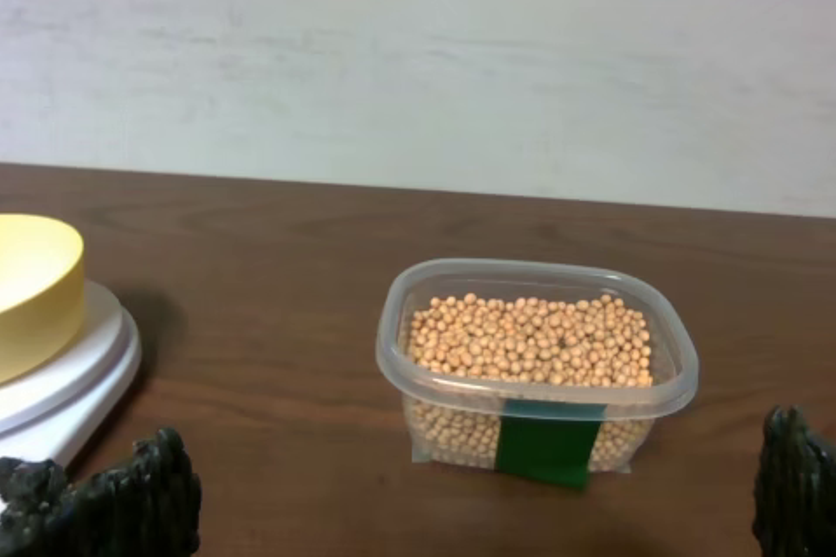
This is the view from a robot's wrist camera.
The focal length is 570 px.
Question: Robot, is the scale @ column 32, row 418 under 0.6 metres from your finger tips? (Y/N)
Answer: Y.

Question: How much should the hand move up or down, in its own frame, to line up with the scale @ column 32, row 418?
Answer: Down 0.103 metres.

